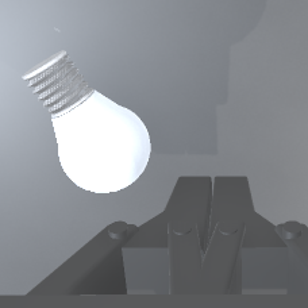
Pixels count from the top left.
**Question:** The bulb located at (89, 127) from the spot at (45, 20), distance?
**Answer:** approx. 3.6 cm

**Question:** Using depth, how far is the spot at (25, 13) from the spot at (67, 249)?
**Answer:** approx. 8.5 cm

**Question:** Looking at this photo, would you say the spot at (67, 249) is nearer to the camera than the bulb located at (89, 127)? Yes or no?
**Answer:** no

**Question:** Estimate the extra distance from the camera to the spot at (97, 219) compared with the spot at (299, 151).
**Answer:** approx. 2.6 cm

